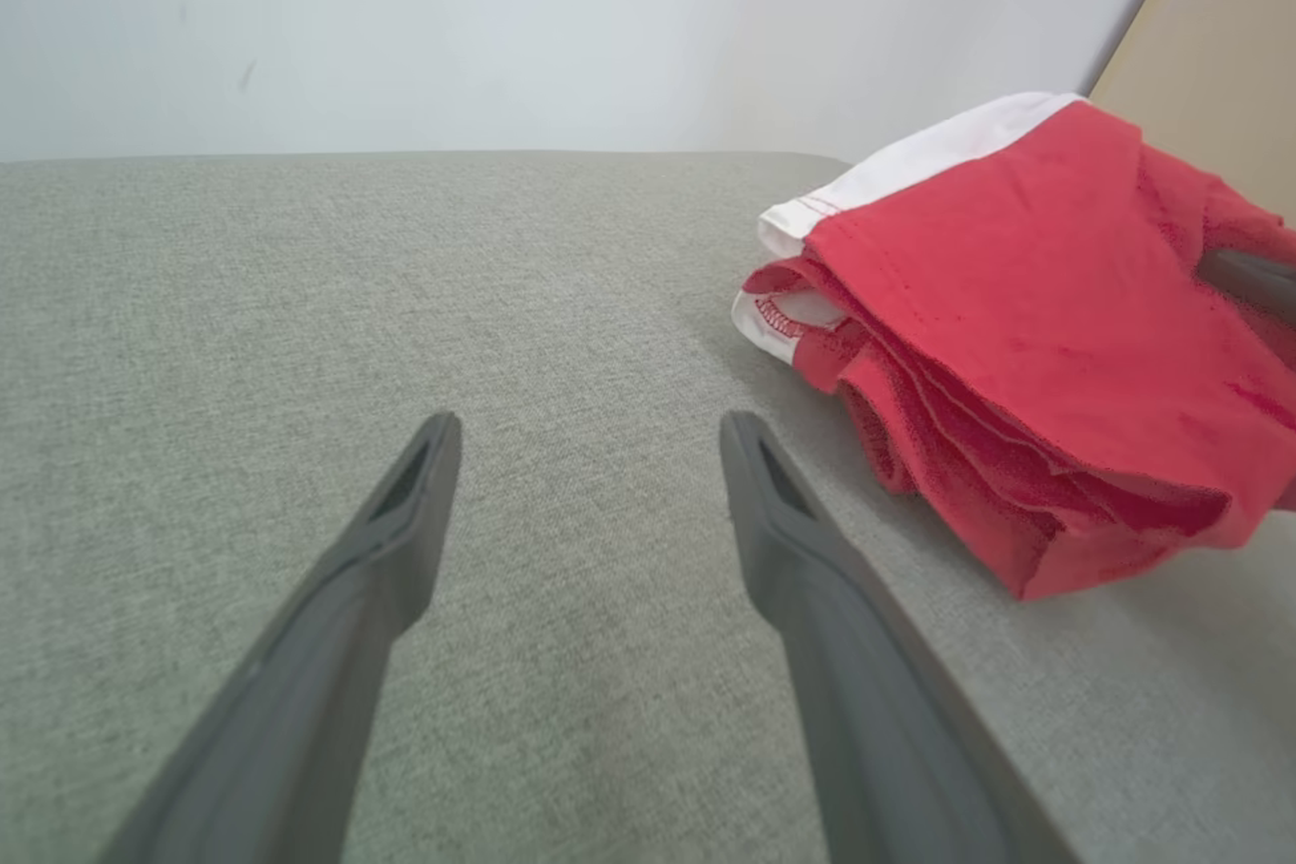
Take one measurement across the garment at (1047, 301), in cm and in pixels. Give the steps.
Real span ≈ 15.3 cm
Edge pixels: (900, 144), (1256, 526)
Apparent span = √((1256 - 900)² + (526 - 144)²) = 522 px
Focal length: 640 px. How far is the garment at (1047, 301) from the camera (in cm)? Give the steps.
Depth = focal length · real span / apparent span = 640 · 15.3 / 522 = 18.8 cm
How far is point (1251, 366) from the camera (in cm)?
18.5
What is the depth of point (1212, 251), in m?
0.201
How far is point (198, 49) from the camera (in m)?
0.393
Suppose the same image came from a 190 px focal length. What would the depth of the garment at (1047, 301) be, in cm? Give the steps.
Depth = focal length · real span / apparent span = 190 · 15.3 / 522 = 5.6 cm
